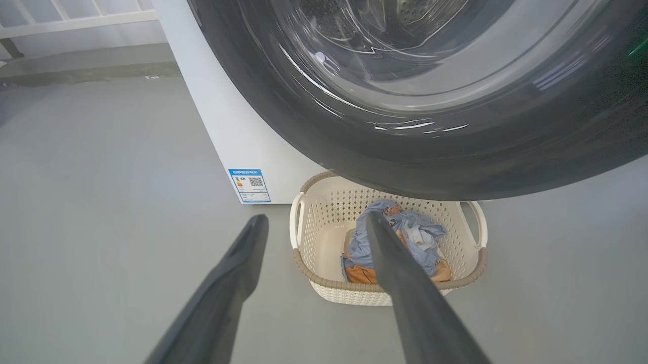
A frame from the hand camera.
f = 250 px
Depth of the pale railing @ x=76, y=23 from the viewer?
1.003 m

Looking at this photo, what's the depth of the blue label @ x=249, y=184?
0.520 m

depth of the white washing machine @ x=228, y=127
0.417 m

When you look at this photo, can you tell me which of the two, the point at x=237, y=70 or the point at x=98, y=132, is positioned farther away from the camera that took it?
the point at x=98, y=132

